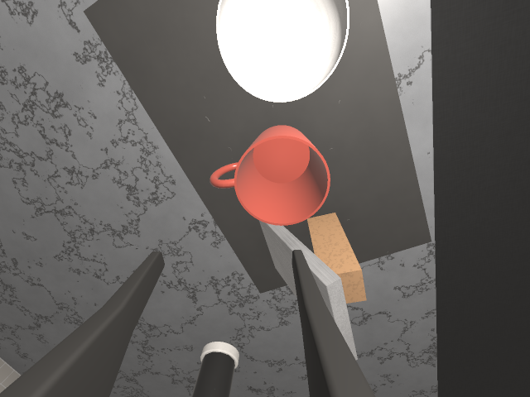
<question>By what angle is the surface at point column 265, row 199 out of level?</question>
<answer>88 deg.</answer>
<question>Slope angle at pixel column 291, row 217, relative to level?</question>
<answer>88 deg.</answer>
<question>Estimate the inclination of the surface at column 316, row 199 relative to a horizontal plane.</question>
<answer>88 deg.</answer>
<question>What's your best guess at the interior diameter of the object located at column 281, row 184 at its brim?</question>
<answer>0.09 m.</answer>
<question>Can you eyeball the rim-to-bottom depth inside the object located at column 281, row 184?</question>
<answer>0.12 m.</answer>
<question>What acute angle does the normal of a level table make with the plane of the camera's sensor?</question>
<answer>65 deg.</answer>
